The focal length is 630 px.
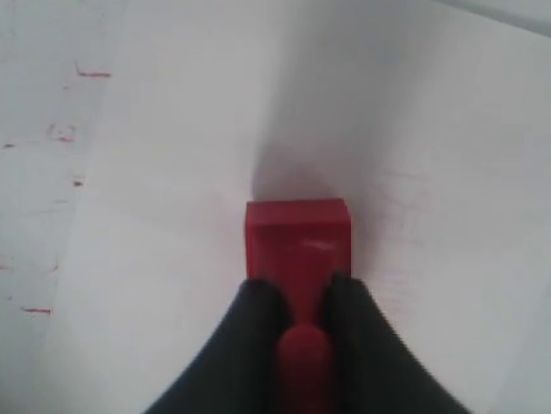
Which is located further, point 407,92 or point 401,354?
point 407,92

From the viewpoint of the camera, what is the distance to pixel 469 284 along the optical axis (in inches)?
5.66

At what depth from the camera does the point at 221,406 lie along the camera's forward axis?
0.254 ft

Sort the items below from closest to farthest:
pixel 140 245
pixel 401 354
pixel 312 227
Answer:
pixel 401 354 → pixel 312 227 → pixel 140 245

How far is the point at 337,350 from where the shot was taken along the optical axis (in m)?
0.100

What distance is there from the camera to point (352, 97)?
0.133m

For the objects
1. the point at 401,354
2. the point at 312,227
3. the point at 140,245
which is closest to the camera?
the point at 401,354

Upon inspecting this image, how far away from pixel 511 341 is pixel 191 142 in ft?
0.279

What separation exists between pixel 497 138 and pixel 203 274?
0.234ft

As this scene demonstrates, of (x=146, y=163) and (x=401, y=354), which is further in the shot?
(x=146, y=163)

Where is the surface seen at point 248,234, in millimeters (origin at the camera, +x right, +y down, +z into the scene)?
(-5, 5, 125)

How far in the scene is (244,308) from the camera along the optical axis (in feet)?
0.338

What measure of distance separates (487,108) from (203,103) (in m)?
0.060

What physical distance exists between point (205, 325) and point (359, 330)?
0.062 meters

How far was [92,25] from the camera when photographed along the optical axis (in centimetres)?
13.2

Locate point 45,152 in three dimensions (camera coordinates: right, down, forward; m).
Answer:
(-0.050, -0.012, 0.141)

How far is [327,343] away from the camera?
0.105m

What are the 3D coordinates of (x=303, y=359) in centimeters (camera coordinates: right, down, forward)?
(0.5, 2.4, 10.3)

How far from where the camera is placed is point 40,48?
134 millimetres

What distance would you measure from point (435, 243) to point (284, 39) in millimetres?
56

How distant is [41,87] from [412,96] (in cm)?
7.9

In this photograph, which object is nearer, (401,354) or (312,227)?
(401,354)

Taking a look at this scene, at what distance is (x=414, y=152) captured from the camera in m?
0.136
